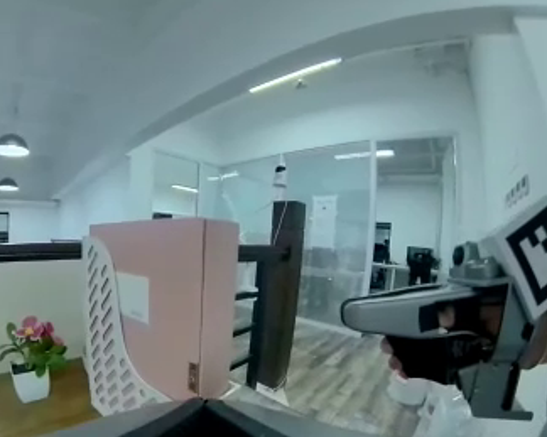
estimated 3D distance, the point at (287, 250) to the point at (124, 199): 256 centimeters.
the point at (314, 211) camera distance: 337 centimeters.
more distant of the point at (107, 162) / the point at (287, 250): The point at (107, 162).
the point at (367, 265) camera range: 297 centimeters.
